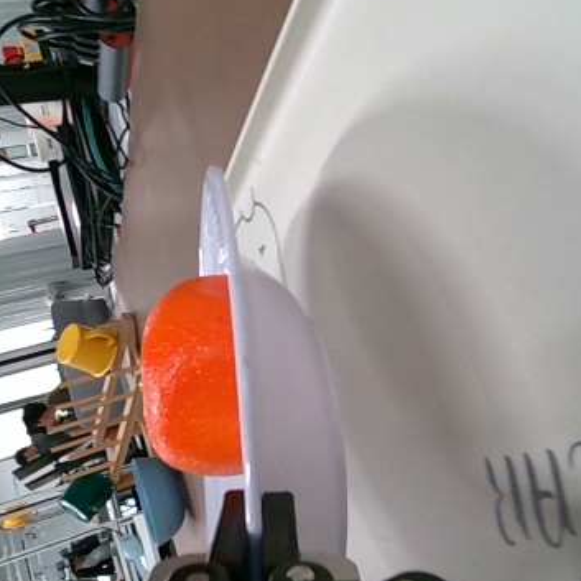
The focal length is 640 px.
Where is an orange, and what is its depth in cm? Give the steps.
Location: (186, 346)
Edge pixels: (180, 283), (196, 473)
Span in pixels = √((196 - 180)² + (473 - 283)²) = 191 px
True span ≈ 6.2 cm
Depth = focal length × true span / span in pixels = 640 × 6.2 / 191 = 20.8 cm
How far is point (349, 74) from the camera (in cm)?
23.9
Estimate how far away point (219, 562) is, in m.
0.12
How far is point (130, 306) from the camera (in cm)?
101.9
